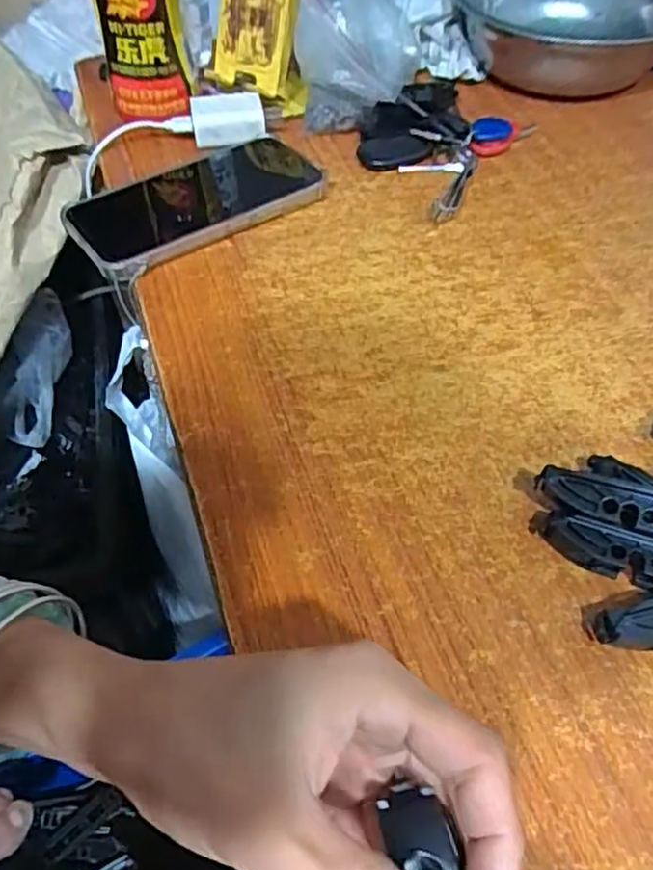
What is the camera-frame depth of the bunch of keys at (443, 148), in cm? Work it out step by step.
Edge pixels: (365, 111), (467, 188)
Real size parallel to the image plane ≈ 9.5 cm
Apparent size = sqrt((467 - 365)^2 + (188 - 111)^2) = 128 px
Focal length ≈ 650 px
Depth = focal length * real size / apparent size = 650 * 9.5 / 128 = 48.2 cm
